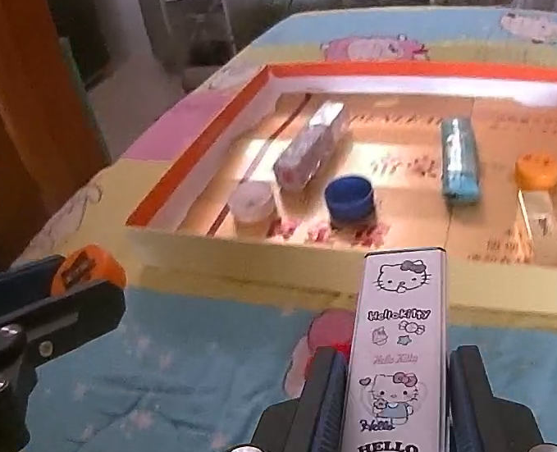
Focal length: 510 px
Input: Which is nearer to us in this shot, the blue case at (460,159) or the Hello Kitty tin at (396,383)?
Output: Hello Kitty tin
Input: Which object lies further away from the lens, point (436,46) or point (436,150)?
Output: point (436,46)
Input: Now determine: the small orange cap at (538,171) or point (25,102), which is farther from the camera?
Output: point (25,102)
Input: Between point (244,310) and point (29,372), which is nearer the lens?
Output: point (29,372)
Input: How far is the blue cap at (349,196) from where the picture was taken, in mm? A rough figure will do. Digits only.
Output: 309
